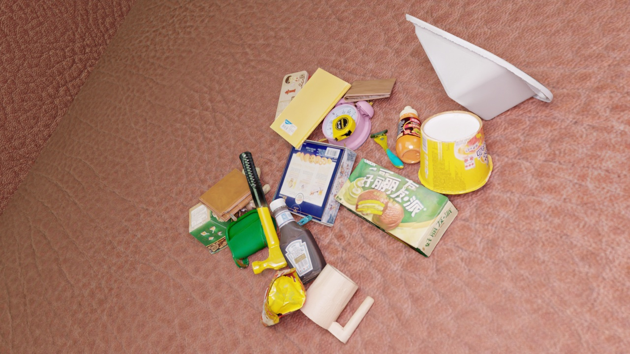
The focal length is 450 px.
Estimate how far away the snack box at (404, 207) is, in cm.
92.8
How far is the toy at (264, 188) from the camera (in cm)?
122.2
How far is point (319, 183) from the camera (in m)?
1.062
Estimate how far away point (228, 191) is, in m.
1.137
